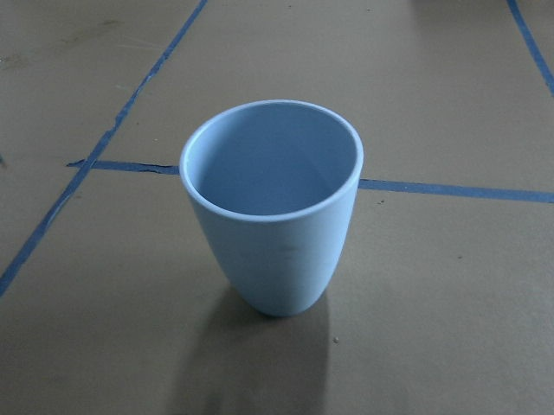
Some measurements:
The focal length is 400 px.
Q1. What is the range offset of the spot at column 58, row 209 behind the spot at column 122, row 373? Roughly is fine.
A1. About 86 millimetres

Q2. How far does the camera sit from the spot at column 430, row 163? Roughly is fine.
A2. About 315 millimetres

Q3. Distance of the spot at column 122, row 373 relative to the spot at column 58, row 209? Roughly is fine.
A3. About 149 millimetres

Q4. What distance separates the spot at column 125, row 71 from the camera? Roughly is fine.
A4. About 439 millimetres

Q5. distance the spot at column 125, row 71 and the spot at column 420, row 233
Roughly is fine.
A5. About 355 millimetres

Q6. Next, the distance between the spot at column 106, row 393 and the spot at column 103, row 326. Roughly is fine.
A6. About 40 millimetres

Q7. Looking at this photo, what's the depth of the spot at column 106, row 393? Roughly is fine.
A7. About 212 millimetres

